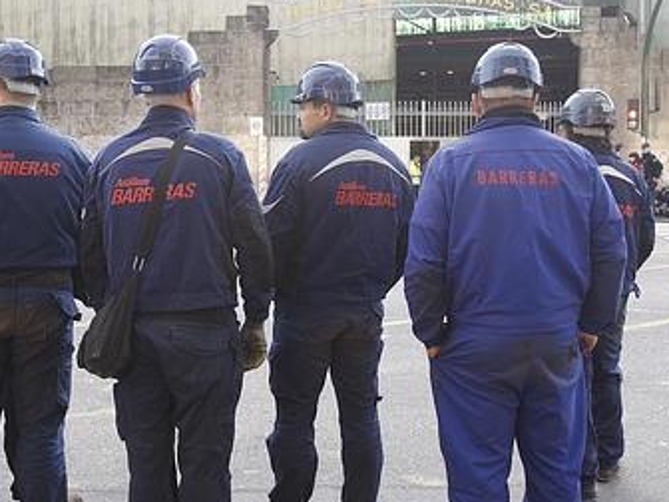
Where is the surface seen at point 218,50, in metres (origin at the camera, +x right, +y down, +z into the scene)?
(-2.90, -4.96, 23.75)

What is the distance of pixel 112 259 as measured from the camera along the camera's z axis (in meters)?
3.42

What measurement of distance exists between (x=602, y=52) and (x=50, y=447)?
22.8 m

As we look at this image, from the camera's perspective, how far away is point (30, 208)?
360 centimetres

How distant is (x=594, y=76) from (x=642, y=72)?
3.67ft

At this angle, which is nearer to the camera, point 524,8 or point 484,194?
point 484,194

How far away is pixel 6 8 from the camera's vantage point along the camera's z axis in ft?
97.6

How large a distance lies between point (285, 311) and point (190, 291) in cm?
74

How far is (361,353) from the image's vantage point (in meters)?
4.00

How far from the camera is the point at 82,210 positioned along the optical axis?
3.74 m

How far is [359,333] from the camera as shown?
13.0 feet

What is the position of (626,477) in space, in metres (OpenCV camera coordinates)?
(1.52, 1.18, 5.12)

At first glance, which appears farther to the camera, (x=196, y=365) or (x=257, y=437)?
(x=257, y=437)

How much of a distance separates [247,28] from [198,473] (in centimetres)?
2131

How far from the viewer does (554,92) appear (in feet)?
87.5

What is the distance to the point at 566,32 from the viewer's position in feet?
79.1

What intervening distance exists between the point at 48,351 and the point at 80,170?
2.44 ft

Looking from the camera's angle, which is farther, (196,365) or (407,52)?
(407,52)

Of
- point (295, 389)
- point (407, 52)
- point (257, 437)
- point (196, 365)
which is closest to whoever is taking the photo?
point (196, 365)

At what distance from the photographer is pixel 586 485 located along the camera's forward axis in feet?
15.4

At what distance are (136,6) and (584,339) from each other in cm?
2734

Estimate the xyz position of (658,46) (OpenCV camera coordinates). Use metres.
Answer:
(8.93, -5.65, 27.49)

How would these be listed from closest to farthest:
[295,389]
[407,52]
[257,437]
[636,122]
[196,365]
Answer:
[196,365] → [295,389] → [257,437] → [636,122] → [407,52]
